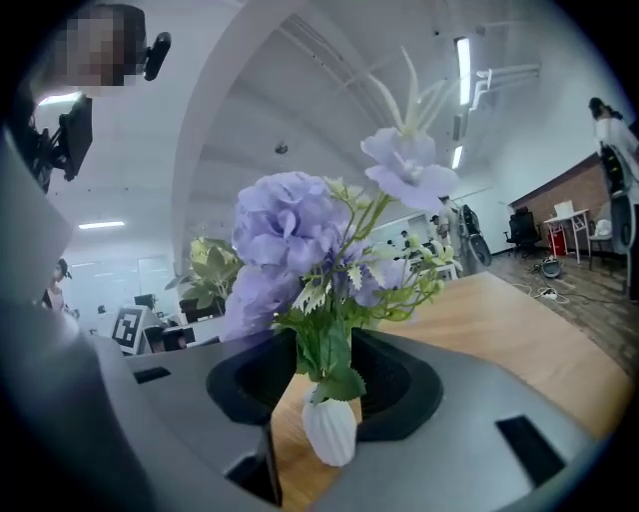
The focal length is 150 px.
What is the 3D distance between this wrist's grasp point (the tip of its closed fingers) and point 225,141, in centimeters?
328.6

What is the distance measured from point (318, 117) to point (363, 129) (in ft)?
3.474

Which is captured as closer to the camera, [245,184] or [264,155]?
[264,155]

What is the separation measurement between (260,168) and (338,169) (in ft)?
6.919

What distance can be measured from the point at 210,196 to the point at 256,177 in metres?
1.342

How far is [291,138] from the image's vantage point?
2487mm

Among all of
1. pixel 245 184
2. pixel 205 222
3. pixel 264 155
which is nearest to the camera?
pixel 264 155

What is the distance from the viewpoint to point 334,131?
2.537 m

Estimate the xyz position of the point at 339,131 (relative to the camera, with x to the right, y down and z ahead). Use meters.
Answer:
(0.396, -2.487, 2.550)

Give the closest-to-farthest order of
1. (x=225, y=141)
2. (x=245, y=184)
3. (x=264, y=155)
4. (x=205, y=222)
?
(x=225, y=141), (x=264, y=155), (x=245, y=184), (x=205, y=222)

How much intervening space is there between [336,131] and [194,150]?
270.4cm

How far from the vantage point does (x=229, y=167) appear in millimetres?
2680

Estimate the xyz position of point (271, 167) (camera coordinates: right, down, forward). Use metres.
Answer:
(-1.143, -2.016, 3.133)

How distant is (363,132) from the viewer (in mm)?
2649

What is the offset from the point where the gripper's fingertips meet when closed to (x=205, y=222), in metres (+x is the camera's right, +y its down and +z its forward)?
(-3.776, -1.103, 4.102)

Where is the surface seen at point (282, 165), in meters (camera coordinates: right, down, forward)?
(-0.896, -2.080, 3.182)

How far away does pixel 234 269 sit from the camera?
0.675 feet

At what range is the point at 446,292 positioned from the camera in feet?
2.048

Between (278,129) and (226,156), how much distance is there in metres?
1.146

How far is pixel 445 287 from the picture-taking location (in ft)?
2.286

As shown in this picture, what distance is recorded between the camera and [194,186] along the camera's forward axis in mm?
2722

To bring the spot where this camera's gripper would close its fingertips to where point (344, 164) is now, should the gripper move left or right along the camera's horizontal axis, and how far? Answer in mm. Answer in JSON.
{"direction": "right", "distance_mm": 668}

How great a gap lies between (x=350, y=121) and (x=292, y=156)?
4.708 ft

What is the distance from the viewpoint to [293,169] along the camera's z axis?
134.96 inches
